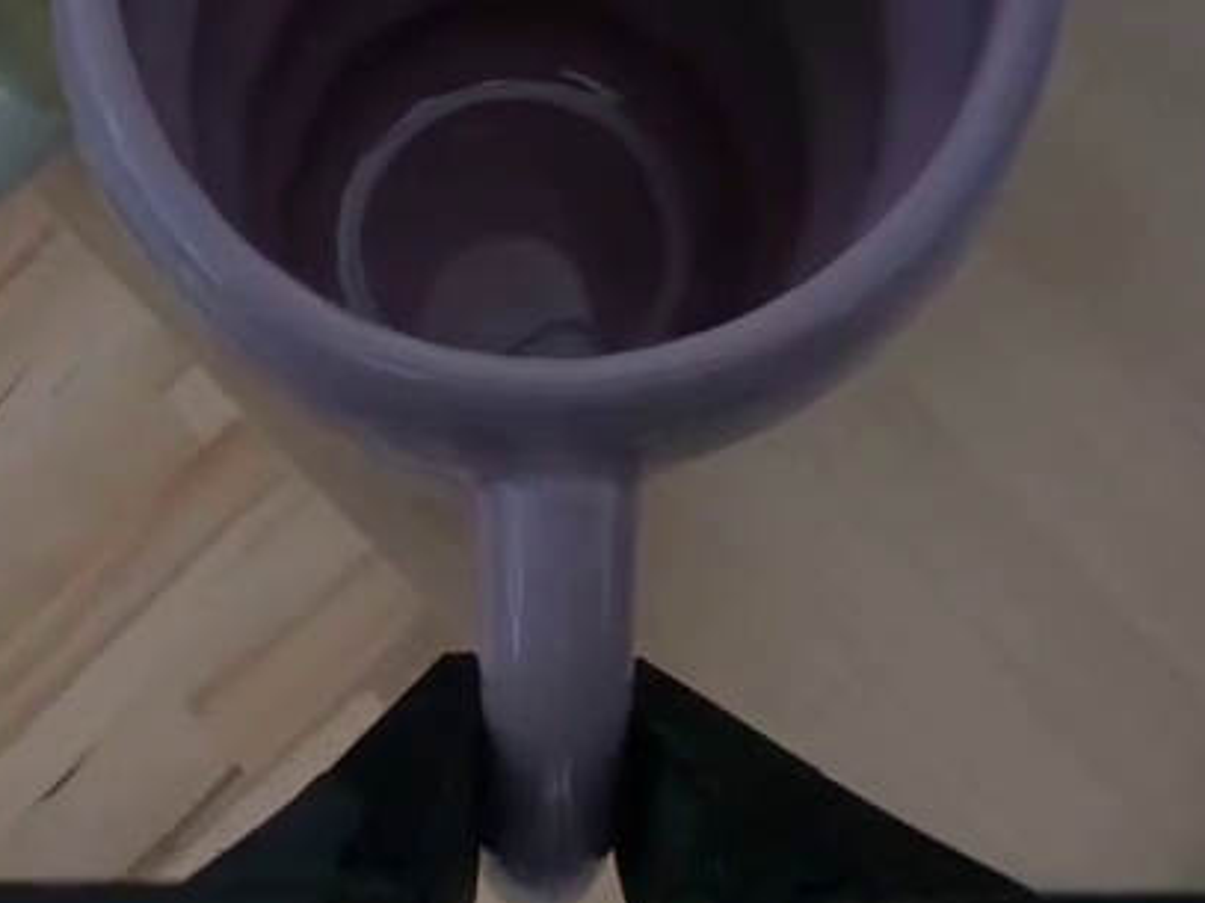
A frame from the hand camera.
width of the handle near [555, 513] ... 0.013 metres.
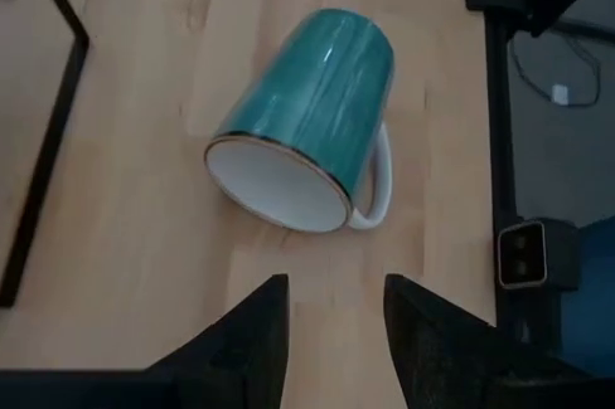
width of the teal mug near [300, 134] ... 0.093 metres.
